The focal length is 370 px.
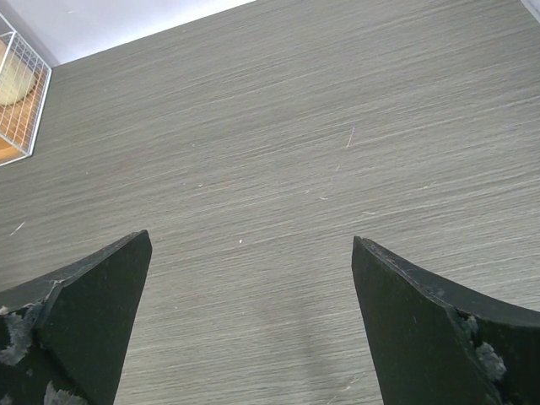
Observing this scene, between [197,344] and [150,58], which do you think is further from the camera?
[150,58]

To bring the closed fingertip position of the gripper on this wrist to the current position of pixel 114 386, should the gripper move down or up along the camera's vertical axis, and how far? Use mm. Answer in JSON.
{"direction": "down", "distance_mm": 42}

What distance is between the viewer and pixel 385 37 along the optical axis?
47.3 cm

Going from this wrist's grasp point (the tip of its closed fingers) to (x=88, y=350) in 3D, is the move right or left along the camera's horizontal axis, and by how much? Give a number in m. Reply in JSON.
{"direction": "left", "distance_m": 0.040}

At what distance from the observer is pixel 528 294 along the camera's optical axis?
0.296m

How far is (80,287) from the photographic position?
0.301ft

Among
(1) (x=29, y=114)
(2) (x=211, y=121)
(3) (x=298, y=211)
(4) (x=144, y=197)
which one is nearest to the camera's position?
(3) (x=298, y=211)

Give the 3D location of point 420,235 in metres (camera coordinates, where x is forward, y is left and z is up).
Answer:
(0.339, -0.138, -0.031)

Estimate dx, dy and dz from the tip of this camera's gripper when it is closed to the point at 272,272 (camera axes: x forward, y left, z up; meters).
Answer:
(0.205, -0.011, -0.051)

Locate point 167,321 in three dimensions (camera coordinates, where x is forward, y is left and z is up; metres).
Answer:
(0.354, 0.101, -0.117)

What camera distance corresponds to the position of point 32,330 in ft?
0.236

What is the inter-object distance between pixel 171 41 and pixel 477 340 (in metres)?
0.620

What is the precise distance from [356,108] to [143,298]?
12.48 inches

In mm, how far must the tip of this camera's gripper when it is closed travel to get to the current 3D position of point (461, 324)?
90

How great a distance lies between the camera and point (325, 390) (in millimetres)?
296

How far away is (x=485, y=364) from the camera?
6.5cm

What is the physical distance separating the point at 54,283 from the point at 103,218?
14.92 inches

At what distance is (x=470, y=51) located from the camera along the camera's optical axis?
430 mm

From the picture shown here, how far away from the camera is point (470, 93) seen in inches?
15.81

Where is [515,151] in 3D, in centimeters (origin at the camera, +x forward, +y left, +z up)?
(35.7, -23.5, 4.9)

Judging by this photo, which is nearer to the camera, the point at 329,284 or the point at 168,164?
the point at 329,284

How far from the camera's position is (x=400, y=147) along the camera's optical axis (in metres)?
0.389

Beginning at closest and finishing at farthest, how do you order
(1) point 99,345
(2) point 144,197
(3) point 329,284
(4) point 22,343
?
(4) point 22,343 → (1) point 99,345 → (3) point 329,284 → (2) point 144,197

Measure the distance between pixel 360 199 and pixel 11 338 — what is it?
336mm

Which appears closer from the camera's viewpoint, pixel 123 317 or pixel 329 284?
pixel 123 317

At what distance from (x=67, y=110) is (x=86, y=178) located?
0.161 meters

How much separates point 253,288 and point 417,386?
267 mm
